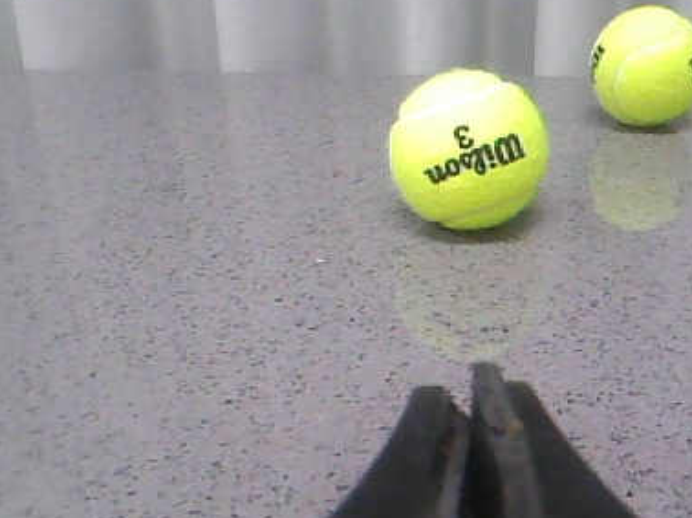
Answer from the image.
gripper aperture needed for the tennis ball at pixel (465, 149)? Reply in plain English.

Side to side, the width of the tennis ball at pixel (465, 149) is about 63mm.

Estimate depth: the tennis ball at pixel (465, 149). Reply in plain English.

The tennis ball at pixel (465, 149) sits 345mm from the camera.

